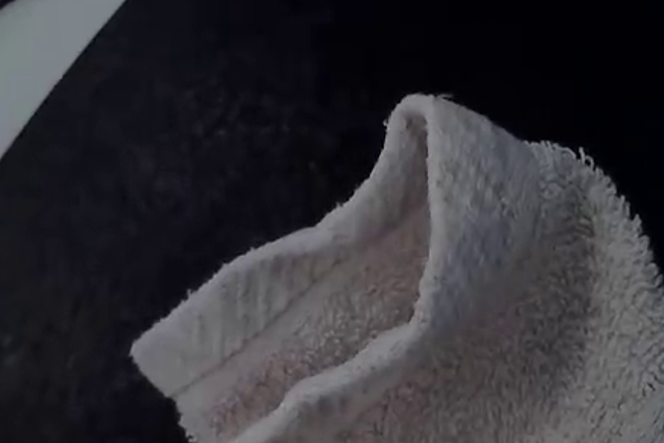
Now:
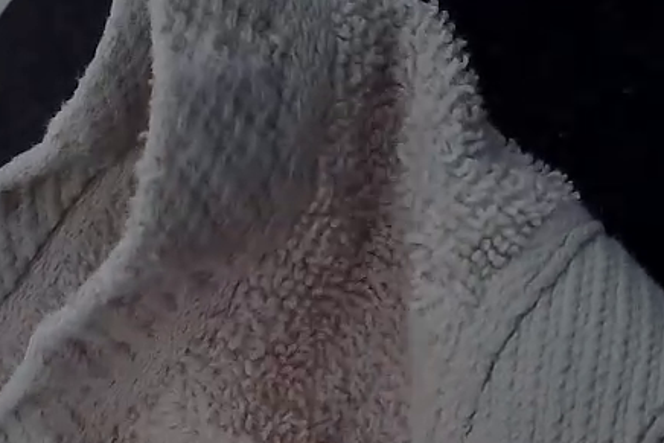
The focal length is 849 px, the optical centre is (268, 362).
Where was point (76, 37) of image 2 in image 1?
[183, 100]
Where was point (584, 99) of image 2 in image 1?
out of view
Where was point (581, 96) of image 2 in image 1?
out of view
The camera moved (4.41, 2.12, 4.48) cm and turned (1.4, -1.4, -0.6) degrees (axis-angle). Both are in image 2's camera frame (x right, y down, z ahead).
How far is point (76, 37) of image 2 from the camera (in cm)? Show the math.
In image 1: (183, 100)
Lens distortion: too large to triangulate
Depth ≈ 27.6 cm
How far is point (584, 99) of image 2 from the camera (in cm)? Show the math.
In image 1: out of view, so can't triangulate
Depth ≈ 12.4 cm
